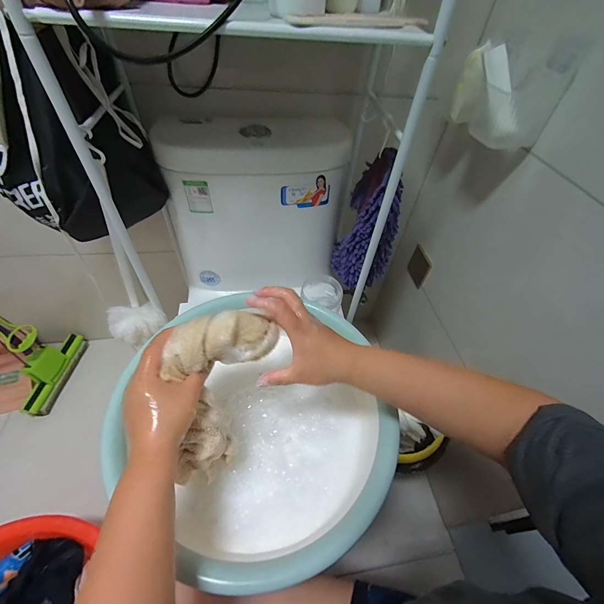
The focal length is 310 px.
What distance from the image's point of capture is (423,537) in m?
0.859

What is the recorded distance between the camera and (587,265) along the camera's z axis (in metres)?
0.564

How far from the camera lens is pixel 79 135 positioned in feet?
1.370

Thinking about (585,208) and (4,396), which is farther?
(4,396)

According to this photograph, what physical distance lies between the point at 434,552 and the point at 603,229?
2.872 ft

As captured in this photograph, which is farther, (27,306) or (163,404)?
(27,306)

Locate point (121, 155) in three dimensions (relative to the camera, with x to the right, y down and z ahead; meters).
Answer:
(-0.292, -0.236, 0.506)

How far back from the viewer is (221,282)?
753mm

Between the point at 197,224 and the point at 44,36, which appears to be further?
the point at 197,224

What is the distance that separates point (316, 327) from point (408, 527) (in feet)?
2.726

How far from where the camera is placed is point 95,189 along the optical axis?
0.470 meters

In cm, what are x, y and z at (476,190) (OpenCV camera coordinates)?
(38.8, -24.9, 69.5)

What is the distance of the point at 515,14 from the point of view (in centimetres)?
54.4

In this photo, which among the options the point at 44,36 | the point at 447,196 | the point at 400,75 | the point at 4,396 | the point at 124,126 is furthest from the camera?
the point at 4,396

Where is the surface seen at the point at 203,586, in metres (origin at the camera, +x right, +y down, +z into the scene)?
(-0.098, 0.283, 0.311)

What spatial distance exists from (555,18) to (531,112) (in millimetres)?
119

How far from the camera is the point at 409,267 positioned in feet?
3.061

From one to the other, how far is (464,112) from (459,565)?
106.2 centimetres

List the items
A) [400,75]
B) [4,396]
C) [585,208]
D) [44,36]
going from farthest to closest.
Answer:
[4,396] > [400,75] > [585,208] > [44,36]

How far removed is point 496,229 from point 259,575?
0.768m

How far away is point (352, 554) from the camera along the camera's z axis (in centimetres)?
78.8

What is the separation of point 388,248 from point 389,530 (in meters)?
0.766

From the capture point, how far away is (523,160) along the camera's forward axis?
544 mm
